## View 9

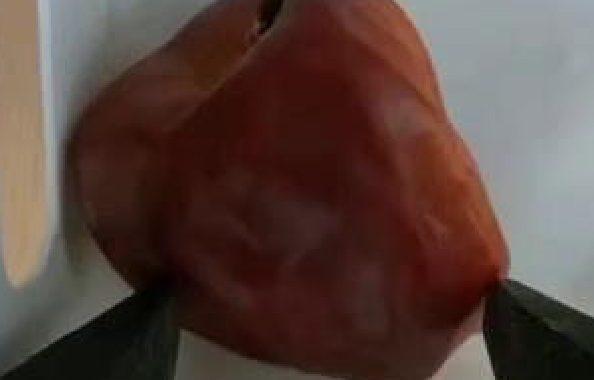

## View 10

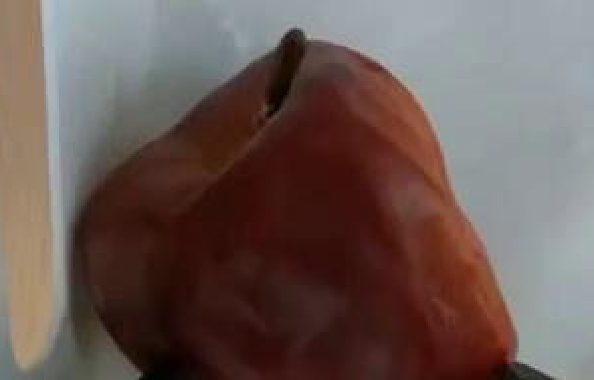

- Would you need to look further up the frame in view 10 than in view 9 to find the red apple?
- No.
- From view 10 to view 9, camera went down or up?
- Down.
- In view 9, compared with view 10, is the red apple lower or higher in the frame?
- Higher.
